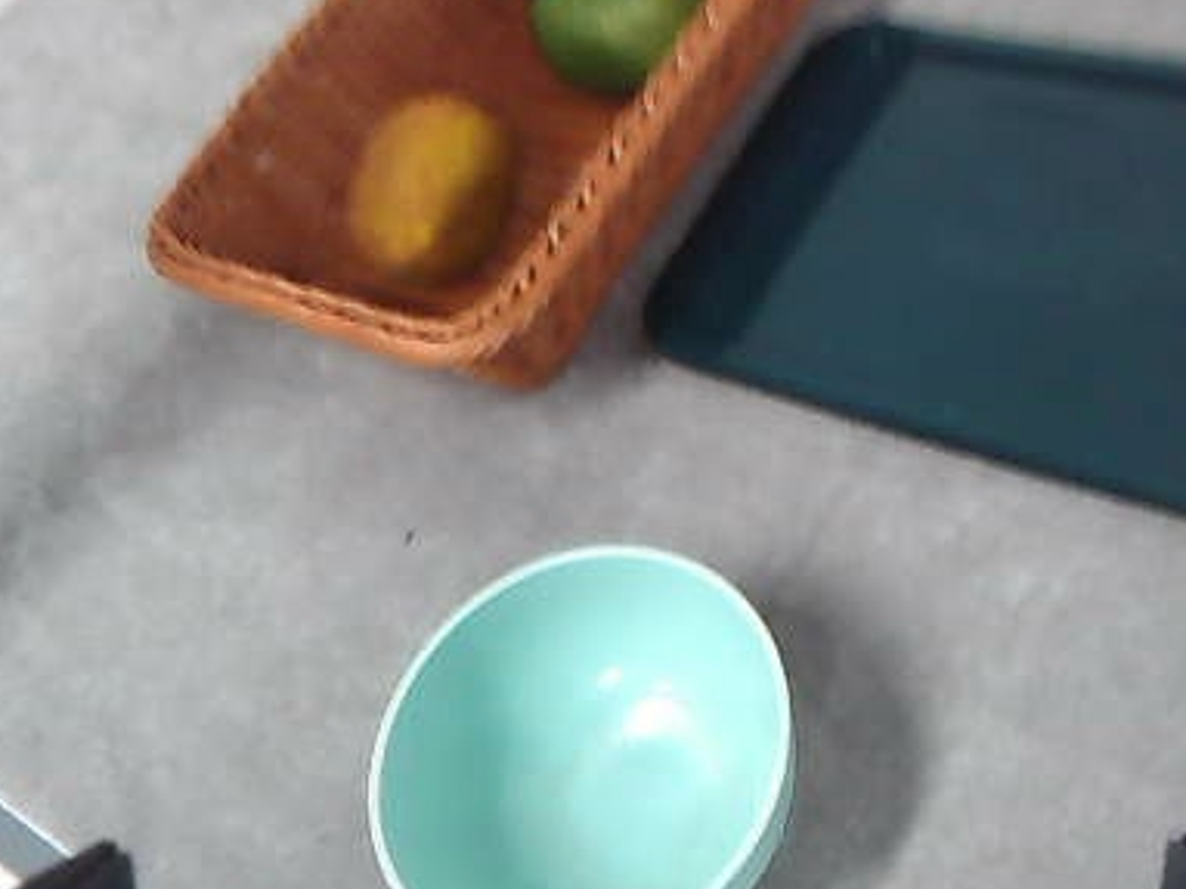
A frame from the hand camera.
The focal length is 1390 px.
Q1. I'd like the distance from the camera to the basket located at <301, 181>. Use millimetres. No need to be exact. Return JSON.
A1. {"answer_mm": 576}

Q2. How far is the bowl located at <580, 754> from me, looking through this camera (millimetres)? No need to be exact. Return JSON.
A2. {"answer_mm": 423}

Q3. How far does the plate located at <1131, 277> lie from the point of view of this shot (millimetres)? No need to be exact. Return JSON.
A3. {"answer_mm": 444}

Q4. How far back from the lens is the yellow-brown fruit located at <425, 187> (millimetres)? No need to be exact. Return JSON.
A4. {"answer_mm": 510}

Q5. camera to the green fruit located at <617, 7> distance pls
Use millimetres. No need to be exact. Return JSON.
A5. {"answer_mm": 515}

